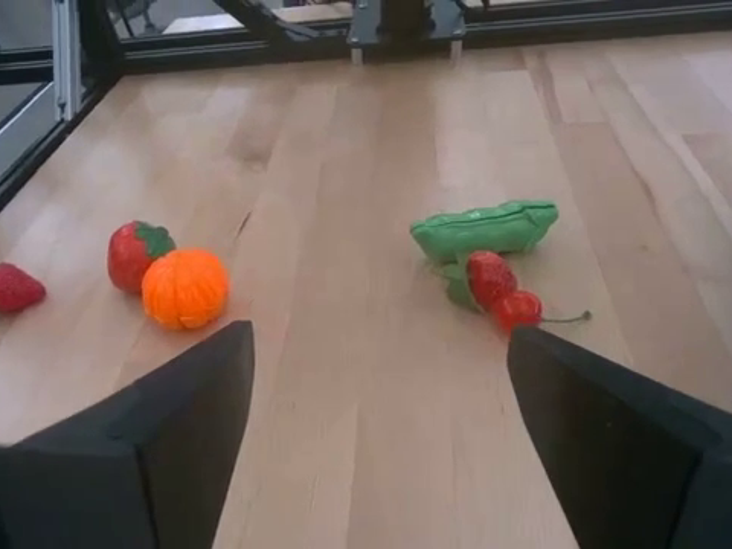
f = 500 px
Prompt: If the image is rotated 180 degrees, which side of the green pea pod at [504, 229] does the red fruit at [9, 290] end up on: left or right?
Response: Right.

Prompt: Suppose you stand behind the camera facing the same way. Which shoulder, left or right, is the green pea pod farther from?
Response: Left.

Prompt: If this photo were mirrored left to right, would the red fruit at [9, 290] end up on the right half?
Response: Yes.

